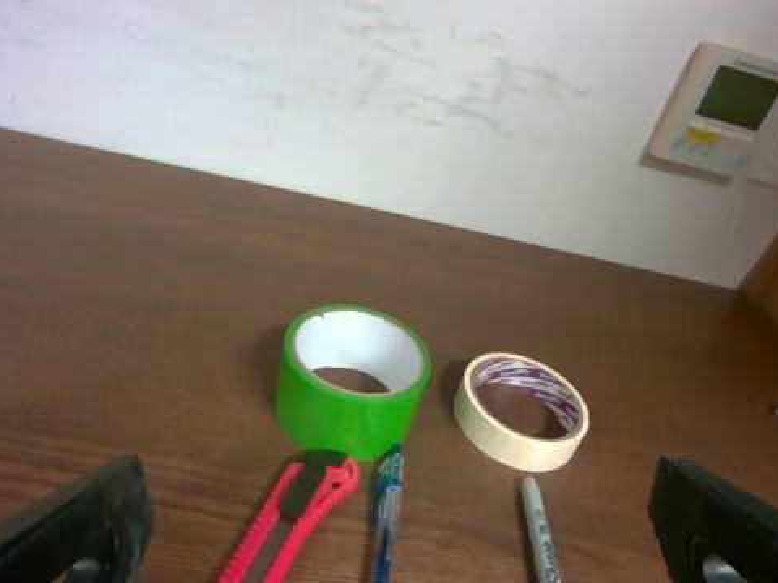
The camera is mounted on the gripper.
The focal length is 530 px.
Operator: To get the red plastic utility knife located at (x=318, y=483) over to the white tape located at (x=534, y=454), would it have to go right or left in the image?
Robot: right
Operator: Should the gripper move up or down in the image if it needs to get away from the red plastic utility knife located at (x=318, y=483)?
Robot: up
Operator: Assess: does a 20 centimetres forward motion of the gripper take the fingertips past the red plastic utility knife located at (x=318, y=483)?
Robot: yep
